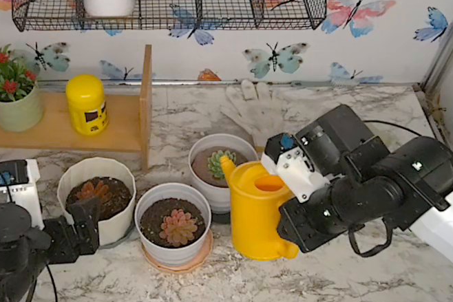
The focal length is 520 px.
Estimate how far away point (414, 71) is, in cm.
123.2
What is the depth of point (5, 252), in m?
0.538
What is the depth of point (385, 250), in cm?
55.0
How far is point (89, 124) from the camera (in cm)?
101.2
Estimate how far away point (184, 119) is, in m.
1.174
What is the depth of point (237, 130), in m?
1.153
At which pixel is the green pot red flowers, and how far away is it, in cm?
(14, 101), 97.1 cm
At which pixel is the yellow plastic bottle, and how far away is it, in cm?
(87, 100), 97.7 cm
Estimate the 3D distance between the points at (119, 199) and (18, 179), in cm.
33.4
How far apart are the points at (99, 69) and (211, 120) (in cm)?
30.1
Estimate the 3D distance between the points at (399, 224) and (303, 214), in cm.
14.8
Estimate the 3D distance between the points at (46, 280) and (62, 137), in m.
0.277
